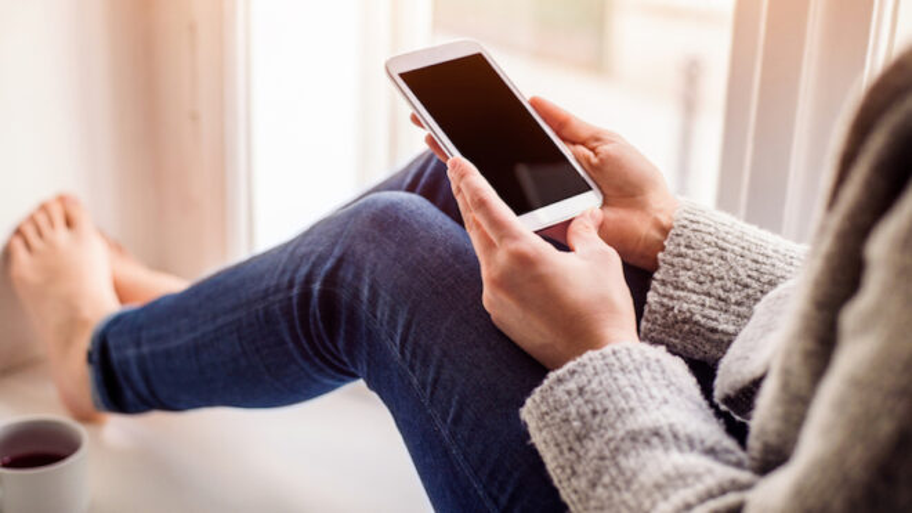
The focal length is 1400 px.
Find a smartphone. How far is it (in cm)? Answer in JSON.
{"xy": [494, 132], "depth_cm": 93.8}
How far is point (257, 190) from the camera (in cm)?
131.4
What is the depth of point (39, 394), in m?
1.245
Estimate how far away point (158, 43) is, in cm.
132.0
